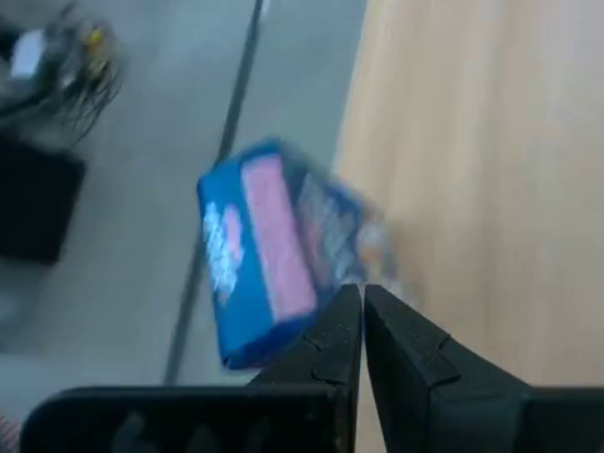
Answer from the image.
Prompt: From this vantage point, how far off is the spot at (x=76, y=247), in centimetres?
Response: The camera is 210.5 centimetres from the spot at (x=76, y=247).

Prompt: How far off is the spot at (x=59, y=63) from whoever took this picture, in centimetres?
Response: Around 257.9 centimetres.

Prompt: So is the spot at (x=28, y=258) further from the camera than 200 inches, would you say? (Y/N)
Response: N

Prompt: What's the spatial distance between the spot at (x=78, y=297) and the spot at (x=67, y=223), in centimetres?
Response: Roughly 42.3 centimetres.

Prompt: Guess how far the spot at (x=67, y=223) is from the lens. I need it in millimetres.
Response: Looks like 2177 millimetres.

